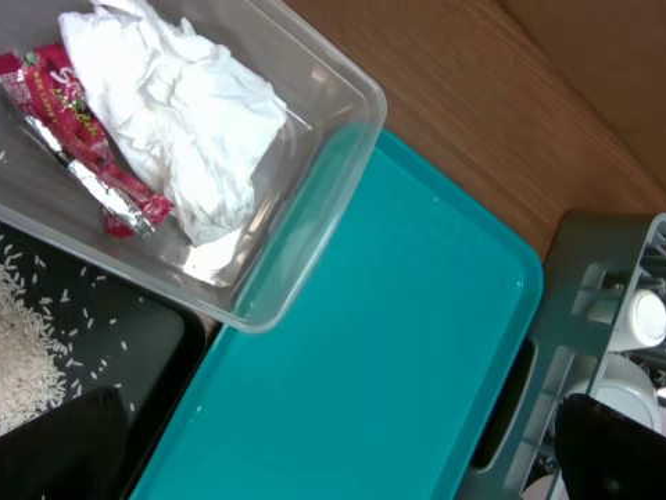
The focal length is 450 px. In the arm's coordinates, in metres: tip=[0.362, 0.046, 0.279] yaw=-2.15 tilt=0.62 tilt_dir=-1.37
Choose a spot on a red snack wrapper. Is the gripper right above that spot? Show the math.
Red snack wrapper: at (38, 78)
Where the gripper would land: (189, 290)
Offset right in the picture ≈ -0.085 m
Offset up in the picture ≈ 0.130 m
Picture right, in the arm's axes = (cos(yaw), sin(yaw)) = (cos(-2.15), sin(-2.15)) = (-0.547, -0.837)
Picture up, in the arm's axes = (-sin(yaw), cos(yaw)) = (0.837, -0.547)
Move = offset right · picture right + offset up · picture up = -0.085 · (-0.547, -0.837) + 0.130 · (0.837, -0.547) = (0.155, 0.000) m
Target = tip + move = (0.362, 0.046) + (0.155, 0.000) = (0.517, 0.046) m
Distance to move = √(0.155² + 0.000²) = 0.155 m
Lined up (within 0.02 m)? 0.155 ≥ 0.02, so no
